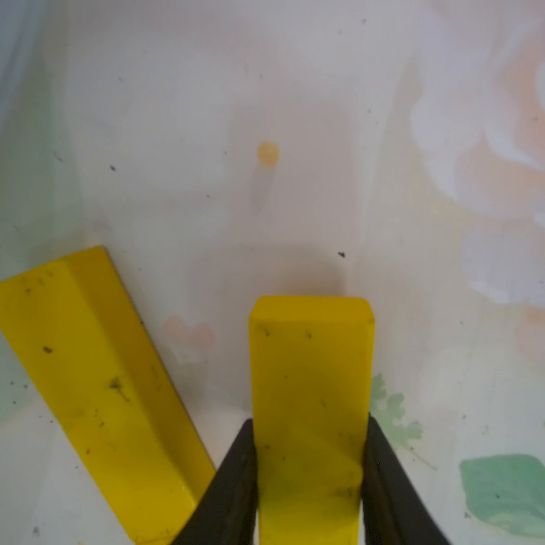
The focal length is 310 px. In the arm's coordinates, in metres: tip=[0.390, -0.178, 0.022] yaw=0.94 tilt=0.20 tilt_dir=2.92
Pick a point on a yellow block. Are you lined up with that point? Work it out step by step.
Yellow block: pixel (63, 311)
Where the gripper would land: (312, 436)
Error right in the image: about -0.068 m
Error up in the image: about 0.039 m
Image right, in the arm's axes = (cos(yaw), sin(yaw)) = (cos(0.94), sin(0.94)) = (0.590, 0.808)
Image up, in the arm's axes = (-sin(yaw), cos(yaw)) = (-0.808, 0.590)
Move = error right * image right + error up * image up = -0.068 * (0.590, 0.808) + 0.039 * (-0.808, 0.590) = (-0.072, -0.032) m
Goal = tip + move = (0.390, -0.178) + (-0.072, -0.032) = (0.318, -0.210) m
Distance to move = sqrt((-0.072)^2 + (-0.032)^2) = 0.079 m
Lined up (within 0.02 m)? 0.079 >= 0.02, so no
